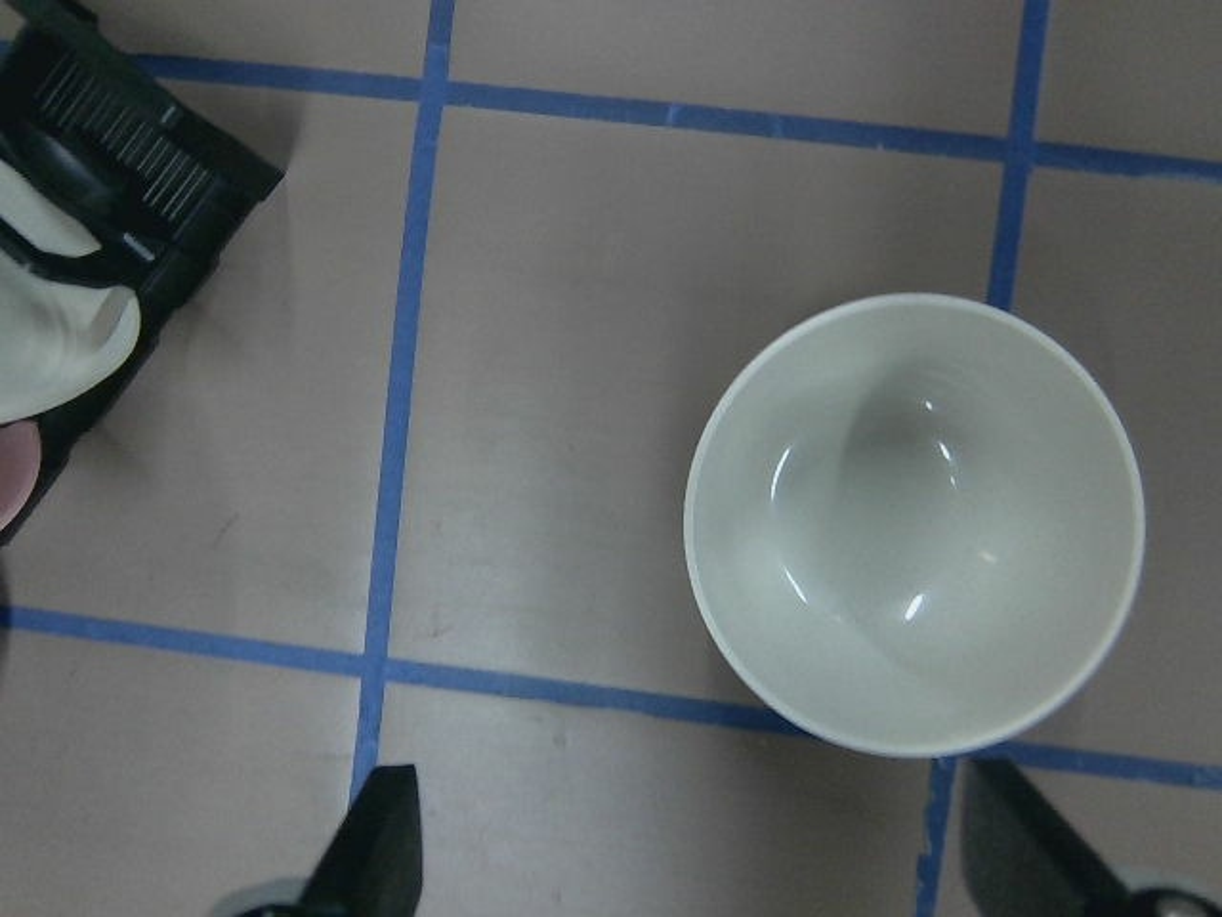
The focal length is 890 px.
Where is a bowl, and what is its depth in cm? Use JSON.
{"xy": [913, 511], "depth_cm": 36.1}
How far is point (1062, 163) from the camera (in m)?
0.350
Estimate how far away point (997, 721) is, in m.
0.294
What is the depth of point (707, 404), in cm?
36.3
